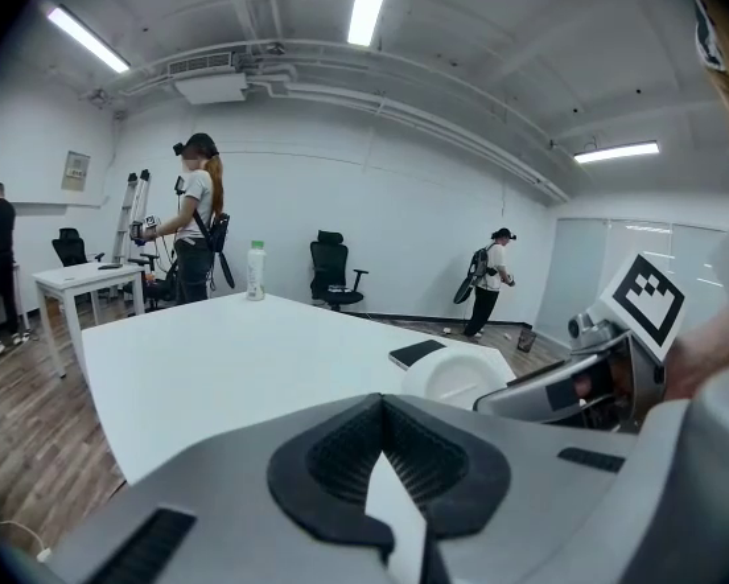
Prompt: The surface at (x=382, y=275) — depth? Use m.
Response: Around 2.91 m

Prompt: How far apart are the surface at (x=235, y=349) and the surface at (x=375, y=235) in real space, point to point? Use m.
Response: Around 2.62 m

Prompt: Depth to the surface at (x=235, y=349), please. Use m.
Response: Around 0.34 m

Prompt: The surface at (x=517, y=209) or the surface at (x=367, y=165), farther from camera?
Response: The surface at (x=517, y=209)

